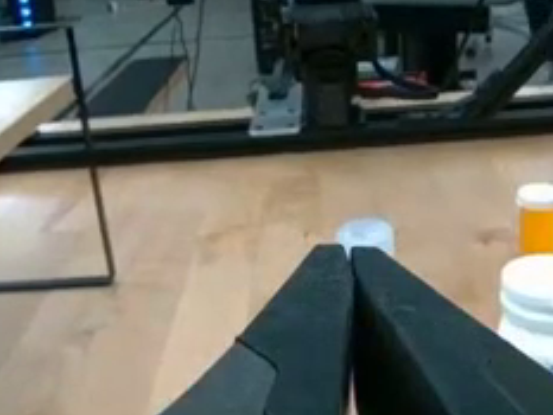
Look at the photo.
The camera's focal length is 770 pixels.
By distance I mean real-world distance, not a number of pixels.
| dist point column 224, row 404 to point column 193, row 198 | 60 centimeters. |
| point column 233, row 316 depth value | 48 centimeters. |
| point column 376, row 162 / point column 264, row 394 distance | 65 centimeters. |
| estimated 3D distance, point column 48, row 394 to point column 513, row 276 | 25 centimeters. |
